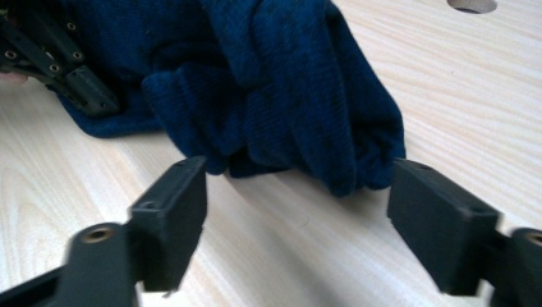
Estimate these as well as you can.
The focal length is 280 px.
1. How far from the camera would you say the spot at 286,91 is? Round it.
0.12 m
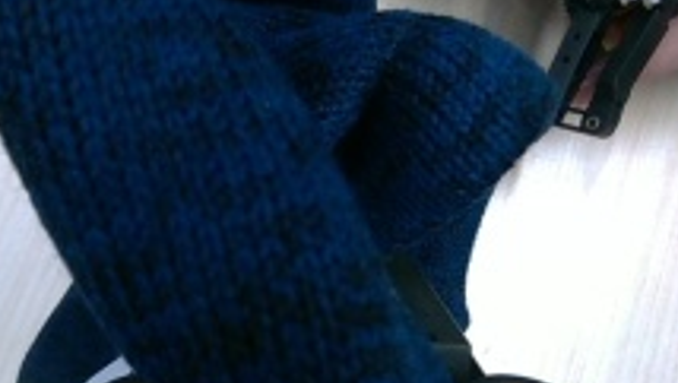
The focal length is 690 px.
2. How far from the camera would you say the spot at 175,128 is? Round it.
0.07 m
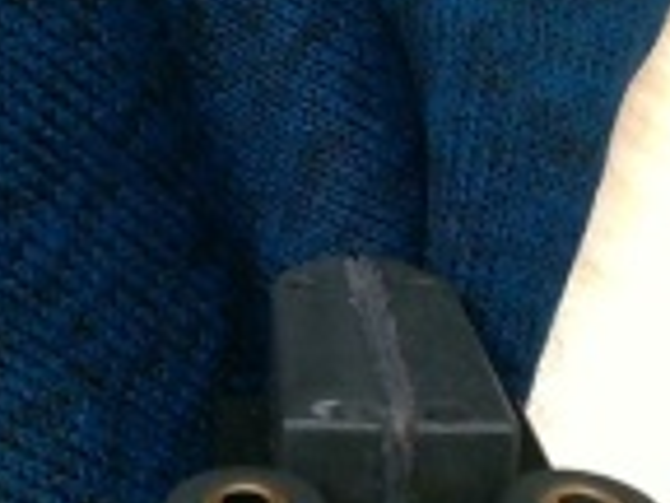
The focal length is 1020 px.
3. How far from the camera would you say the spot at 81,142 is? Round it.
0.09 m
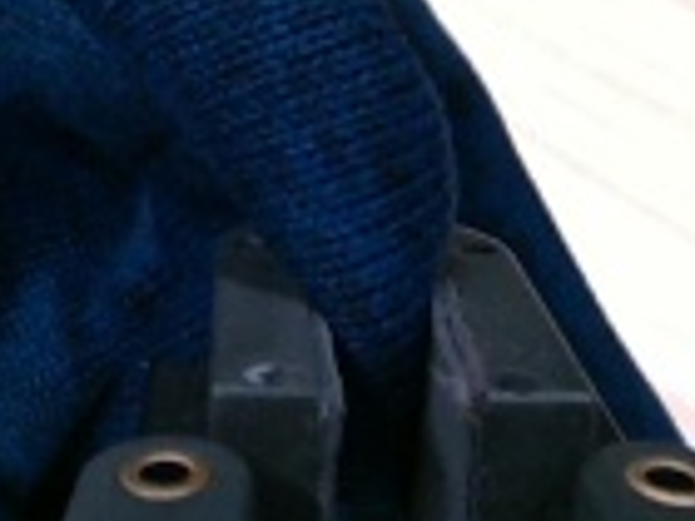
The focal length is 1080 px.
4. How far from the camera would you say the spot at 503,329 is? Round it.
0.08 m
